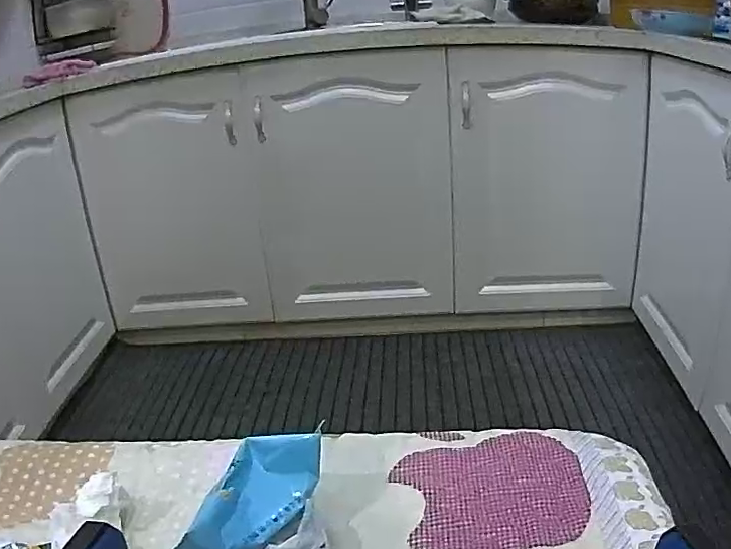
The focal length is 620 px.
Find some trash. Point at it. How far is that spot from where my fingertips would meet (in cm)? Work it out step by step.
Where the fingertips would meet: pixel (385, 524), depth ≈ 12.9 cm
Trash: pixel (272, 476), depth ≈ 33.7 cm
Forward = object depth - fingertip depth = 33.7 - 12.9 = 20.8 cm
Right of the fingertips ≈ -6.1 cm
Down from the fingertips ≈ 3.2 cm
Straight-line distance = √(forward² + right² + down²) = √(20.8² + (-6.1)² + 3.2²) = 21.9 cm
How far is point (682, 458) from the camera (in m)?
1.088
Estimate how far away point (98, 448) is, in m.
0.439
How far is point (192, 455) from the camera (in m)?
0.430
